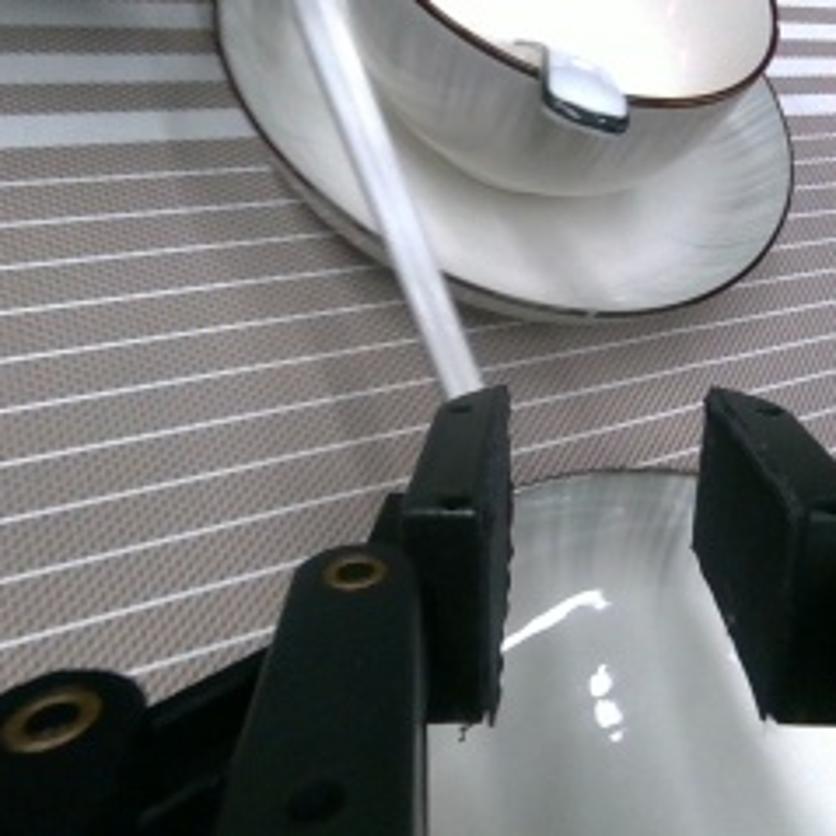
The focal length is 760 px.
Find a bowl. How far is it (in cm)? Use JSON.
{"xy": [564, 96], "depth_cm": 13.8}
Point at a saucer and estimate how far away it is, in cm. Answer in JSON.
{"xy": [631, 253], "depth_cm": 23.6}
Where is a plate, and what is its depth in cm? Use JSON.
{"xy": [627, 750], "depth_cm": 16.4}
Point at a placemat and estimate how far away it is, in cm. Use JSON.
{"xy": [113, 386], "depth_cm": 17.6}
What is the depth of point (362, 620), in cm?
6.6
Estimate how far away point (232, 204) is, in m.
0.208
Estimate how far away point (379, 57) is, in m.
0.181
